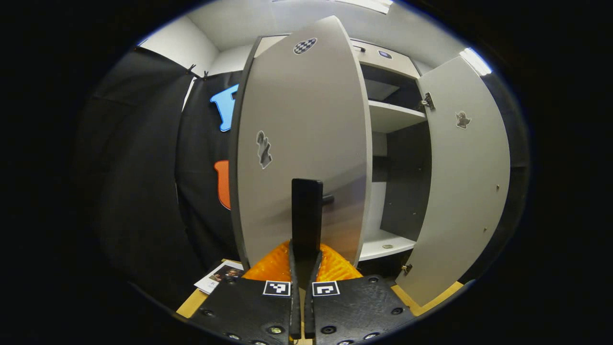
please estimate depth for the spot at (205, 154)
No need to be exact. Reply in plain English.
Measured from the camera, the spot at (205, 154) is 65 centimeters away.

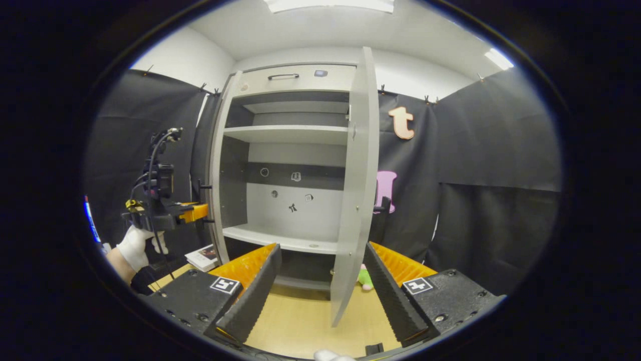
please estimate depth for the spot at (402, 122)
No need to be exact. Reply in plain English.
Measured from the camera, the spot at (402, 122) is 63 centimeters away.

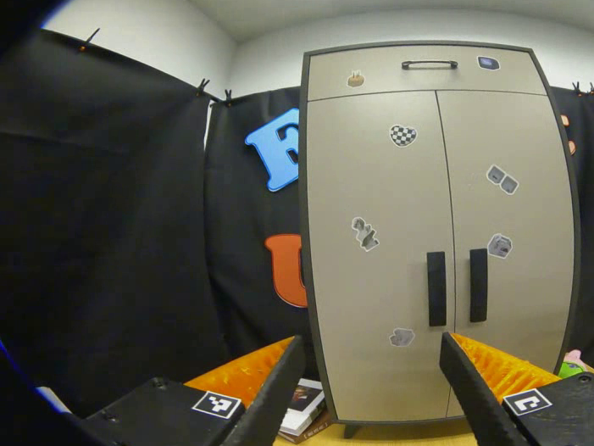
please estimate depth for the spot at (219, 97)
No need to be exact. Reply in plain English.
Measured from the camera, the spot at (219, 97) is 109 centimeters away.

